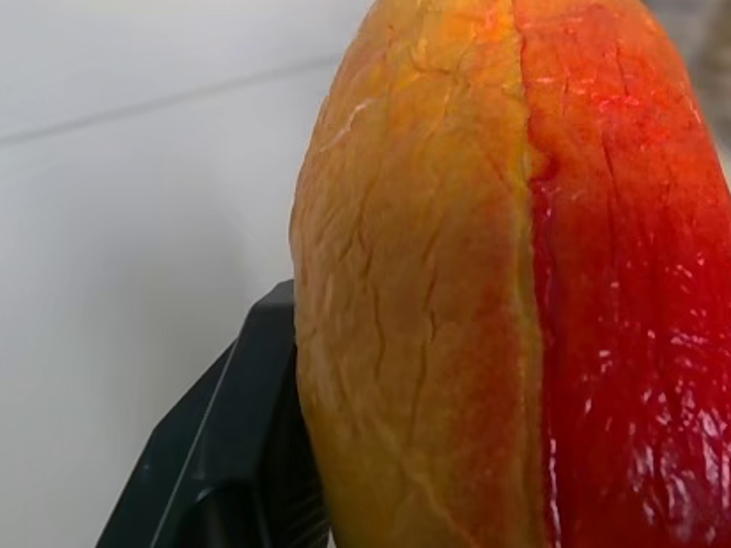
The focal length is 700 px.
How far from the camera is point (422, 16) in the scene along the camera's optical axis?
0.069 m

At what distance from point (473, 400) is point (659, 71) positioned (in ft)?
0.123

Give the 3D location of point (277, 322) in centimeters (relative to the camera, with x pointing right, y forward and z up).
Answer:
(-0.9, 7.3, -0.5)

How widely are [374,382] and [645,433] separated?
0.022 metres

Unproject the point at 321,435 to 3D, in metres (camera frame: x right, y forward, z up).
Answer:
(-0.004, 0.062, -0.014)

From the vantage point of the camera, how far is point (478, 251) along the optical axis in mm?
55

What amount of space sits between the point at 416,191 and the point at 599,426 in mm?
24

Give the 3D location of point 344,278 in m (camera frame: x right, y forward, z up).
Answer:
(-0.002, 0.061, 0.000)

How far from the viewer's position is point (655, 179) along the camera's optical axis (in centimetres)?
5.7

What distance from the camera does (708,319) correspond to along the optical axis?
55mm

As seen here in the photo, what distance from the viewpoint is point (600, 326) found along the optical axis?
0.176 feet

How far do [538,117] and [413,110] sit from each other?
0.011 metres

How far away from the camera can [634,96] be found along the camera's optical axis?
6.1 cm

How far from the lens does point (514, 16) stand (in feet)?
0.214

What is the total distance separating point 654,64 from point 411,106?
0.082ft

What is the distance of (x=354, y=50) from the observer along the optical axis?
0.244ft

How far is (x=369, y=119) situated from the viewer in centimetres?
6.5
